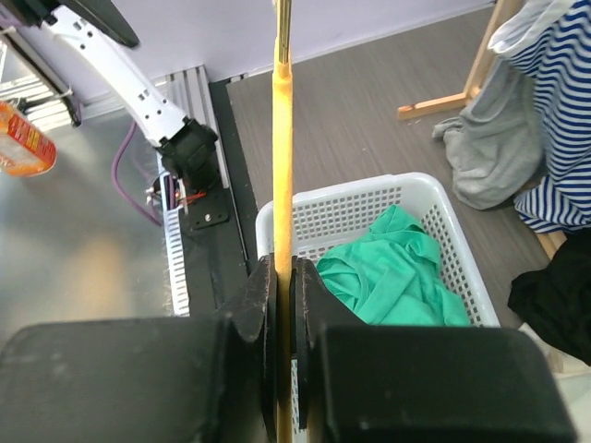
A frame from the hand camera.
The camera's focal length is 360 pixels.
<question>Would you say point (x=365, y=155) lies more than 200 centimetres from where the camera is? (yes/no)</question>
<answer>No.</answer>
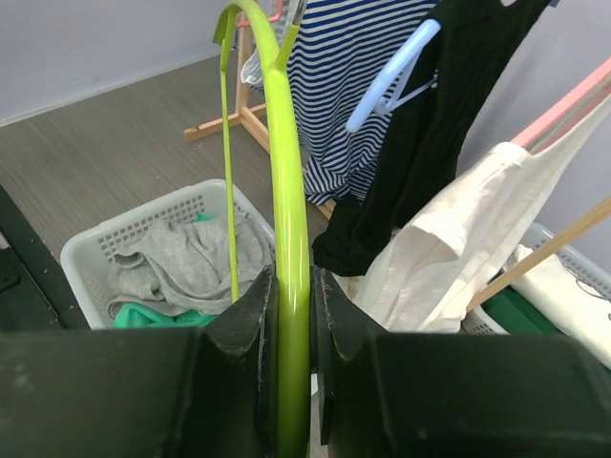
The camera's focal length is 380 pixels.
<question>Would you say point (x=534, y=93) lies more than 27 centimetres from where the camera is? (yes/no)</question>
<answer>Yes.</answer>
